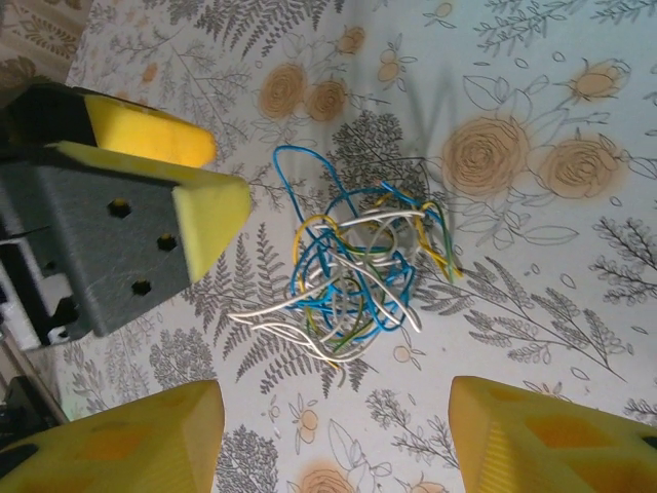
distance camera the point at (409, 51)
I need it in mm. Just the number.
223

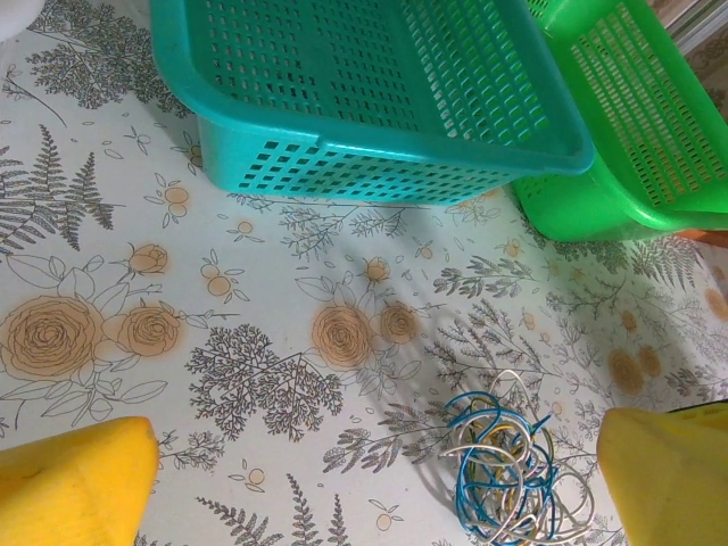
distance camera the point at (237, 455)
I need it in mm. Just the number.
217

